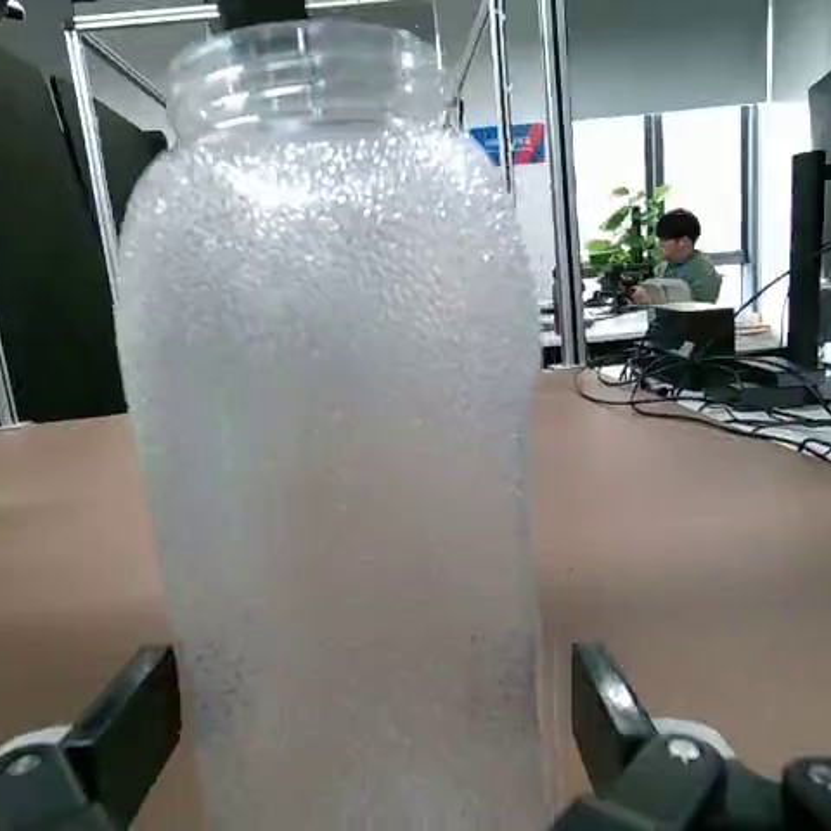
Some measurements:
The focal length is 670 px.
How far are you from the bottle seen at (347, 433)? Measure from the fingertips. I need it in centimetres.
6.7 centimetres
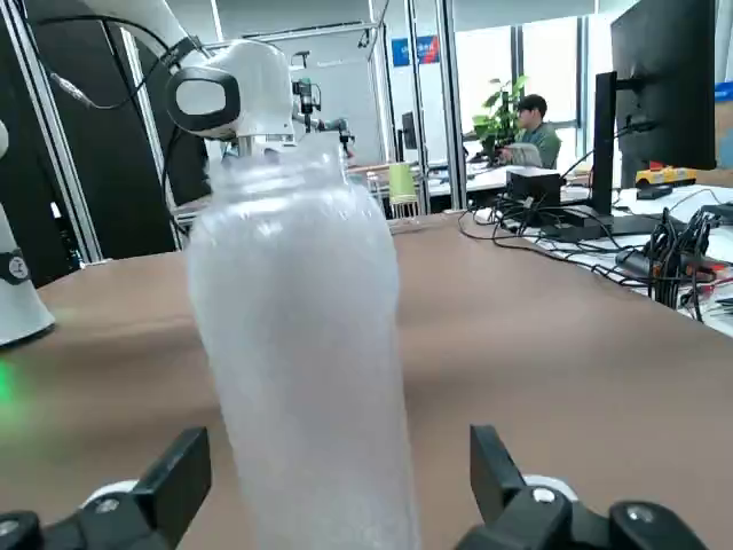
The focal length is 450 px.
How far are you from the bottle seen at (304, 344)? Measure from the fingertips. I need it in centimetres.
3.4 centimetres
